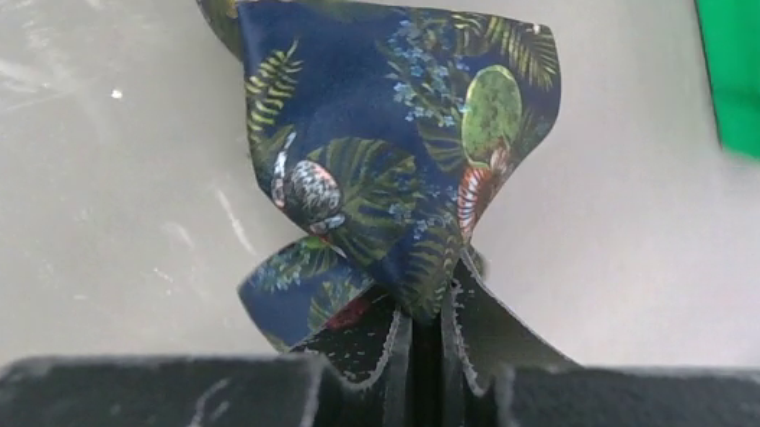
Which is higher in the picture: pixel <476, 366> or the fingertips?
The fingertips are higher in the picture.

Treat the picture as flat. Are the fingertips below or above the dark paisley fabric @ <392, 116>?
In the picture, the fingertips are below the dark paisley fabric @ <392, 116>.

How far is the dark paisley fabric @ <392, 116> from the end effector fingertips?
My estimate: 5.3 centimetres.

